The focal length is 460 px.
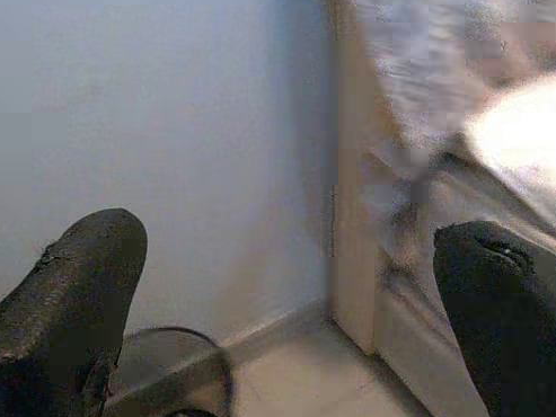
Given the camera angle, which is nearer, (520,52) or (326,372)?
(520,52)

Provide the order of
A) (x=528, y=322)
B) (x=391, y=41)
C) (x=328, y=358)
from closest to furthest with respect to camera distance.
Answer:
(x=528, y=322), (x=391, y=41), (x=328, y=358)

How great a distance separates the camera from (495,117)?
1.973 ft

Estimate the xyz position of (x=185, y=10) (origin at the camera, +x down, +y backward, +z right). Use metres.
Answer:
(-0.241, -0.549, -0.113)

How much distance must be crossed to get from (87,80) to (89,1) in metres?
0.09

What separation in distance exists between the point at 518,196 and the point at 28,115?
0.59 metres

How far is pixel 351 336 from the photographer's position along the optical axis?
3.168 ft

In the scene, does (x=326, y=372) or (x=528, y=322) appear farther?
(x=326, y=372)

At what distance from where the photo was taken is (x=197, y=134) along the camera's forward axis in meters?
0.65

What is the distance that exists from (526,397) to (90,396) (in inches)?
2.68

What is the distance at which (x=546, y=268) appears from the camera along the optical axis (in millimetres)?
77

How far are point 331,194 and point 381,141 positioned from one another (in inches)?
7.84

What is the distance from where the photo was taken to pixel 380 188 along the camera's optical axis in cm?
67.8

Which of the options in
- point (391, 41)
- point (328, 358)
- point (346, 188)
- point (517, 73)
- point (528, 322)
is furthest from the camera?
point (328, 358)

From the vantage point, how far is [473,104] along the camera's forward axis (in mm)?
593

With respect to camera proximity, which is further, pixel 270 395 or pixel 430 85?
pixel 270 395

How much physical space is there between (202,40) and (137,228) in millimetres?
533

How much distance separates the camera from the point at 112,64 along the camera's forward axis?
545 millimetres

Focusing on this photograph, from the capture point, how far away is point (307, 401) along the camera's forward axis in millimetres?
872

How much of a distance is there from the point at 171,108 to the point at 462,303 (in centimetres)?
56.9

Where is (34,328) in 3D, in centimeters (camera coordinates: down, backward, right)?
(1.6, -6.1, -3.3)

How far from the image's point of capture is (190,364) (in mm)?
826

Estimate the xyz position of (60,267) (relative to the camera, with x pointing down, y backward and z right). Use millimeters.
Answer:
(9, -72, -35)
